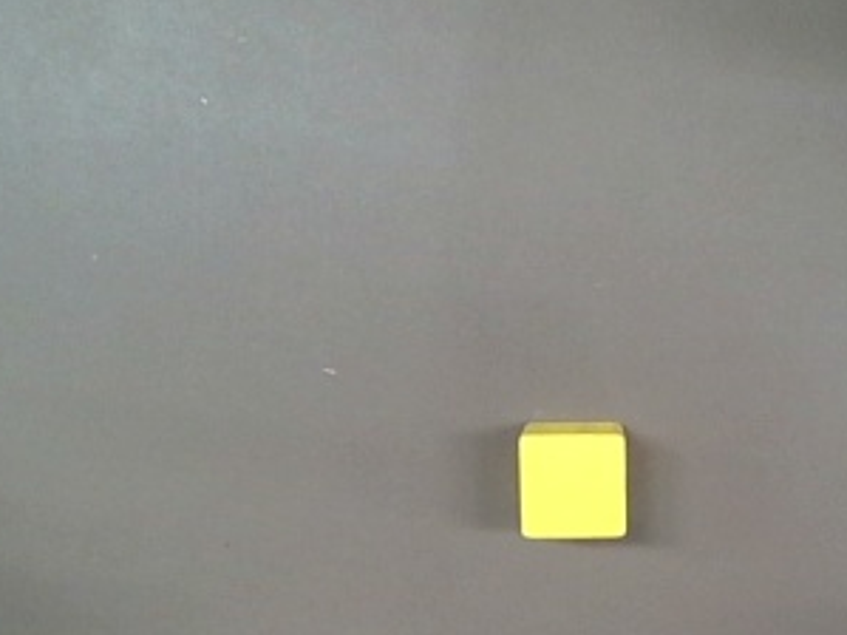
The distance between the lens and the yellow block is 51.6 cm.
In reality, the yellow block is 4.9 cm wide.
